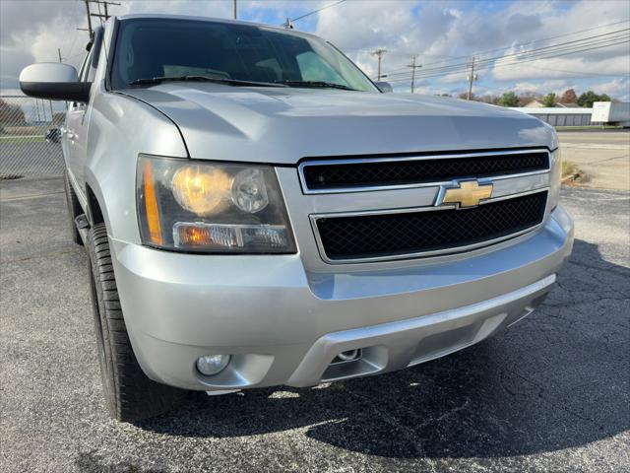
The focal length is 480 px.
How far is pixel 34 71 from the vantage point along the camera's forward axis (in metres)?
2.60

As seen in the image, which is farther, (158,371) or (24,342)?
(24,342)

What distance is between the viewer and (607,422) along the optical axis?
2.14 metres

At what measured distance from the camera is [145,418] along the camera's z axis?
192 cm

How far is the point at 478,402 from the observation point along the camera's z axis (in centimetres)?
226

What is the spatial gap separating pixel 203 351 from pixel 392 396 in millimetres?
1187

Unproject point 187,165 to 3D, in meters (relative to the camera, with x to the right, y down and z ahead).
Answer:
(-0.38, -0.21, 1.44)

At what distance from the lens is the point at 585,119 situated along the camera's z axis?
7056 cm

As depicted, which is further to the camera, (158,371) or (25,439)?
(25,439)

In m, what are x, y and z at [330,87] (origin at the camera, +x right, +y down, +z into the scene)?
(0.09, -0.89, 2.86)

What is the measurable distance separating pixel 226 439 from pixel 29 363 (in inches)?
50.5

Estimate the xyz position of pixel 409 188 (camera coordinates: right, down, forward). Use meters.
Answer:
(0.31, -0.16, 1.60)

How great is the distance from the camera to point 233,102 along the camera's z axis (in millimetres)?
1702

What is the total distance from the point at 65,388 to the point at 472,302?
1.91 metres

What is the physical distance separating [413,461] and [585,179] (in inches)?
397

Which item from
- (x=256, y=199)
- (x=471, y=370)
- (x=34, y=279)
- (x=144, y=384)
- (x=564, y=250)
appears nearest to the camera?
(x=256, y=199)

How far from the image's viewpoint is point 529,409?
2.21 m

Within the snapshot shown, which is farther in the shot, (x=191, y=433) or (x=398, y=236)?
(x=191, y=433)

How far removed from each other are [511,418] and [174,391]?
4.80 ft

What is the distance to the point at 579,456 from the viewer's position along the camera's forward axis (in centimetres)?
193

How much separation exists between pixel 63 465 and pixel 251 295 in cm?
110

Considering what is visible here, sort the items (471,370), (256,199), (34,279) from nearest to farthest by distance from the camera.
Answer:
(256,199)
(471,370)
(34,279)

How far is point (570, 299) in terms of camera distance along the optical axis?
3.54 meters
